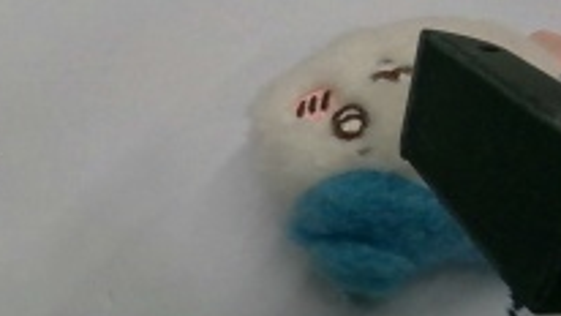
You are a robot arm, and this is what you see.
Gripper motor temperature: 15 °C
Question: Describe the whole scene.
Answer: A soft white toy with a stitched face and pink cheek mark rests on a plain, pale surface, with a fuzzy blue part below its face. A dark gripper part comes in from the right and covers some of the toy. The left side of the view is empty.

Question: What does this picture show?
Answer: A fuzzy white plush toy with a stitched face and a fuzzy blue part sits on a pale surface, with a black gripper part in front of it.

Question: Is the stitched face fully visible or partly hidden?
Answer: Partly hidden

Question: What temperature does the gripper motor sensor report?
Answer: 15 °C

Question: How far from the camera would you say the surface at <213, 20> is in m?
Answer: Roughly 0.194 meters from the viewpoint.

